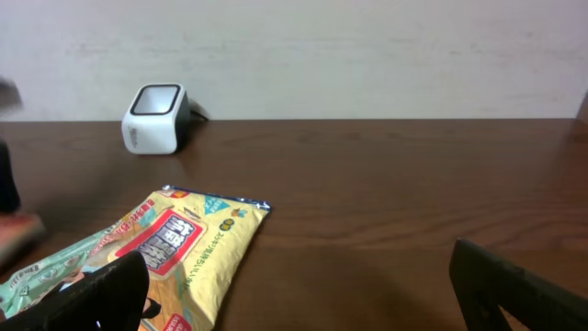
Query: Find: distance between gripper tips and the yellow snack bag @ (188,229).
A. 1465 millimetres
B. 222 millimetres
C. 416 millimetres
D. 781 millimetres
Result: B
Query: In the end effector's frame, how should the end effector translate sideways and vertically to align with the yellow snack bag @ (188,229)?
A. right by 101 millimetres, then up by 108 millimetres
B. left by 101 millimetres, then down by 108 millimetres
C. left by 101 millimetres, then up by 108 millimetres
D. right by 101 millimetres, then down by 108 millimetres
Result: B
